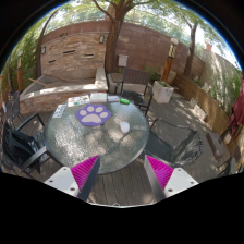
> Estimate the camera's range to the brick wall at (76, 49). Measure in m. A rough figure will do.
2.21 m.
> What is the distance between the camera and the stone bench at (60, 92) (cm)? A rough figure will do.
149 cm.
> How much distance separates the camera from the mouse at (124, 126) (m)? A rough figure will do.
0.63 m.
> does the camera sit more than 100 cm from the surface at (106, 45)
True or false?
True.
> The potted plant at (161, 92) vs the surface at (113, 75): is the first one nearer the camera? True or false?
True.
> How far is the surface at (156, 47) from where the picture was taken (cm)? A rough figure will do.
281 cm.
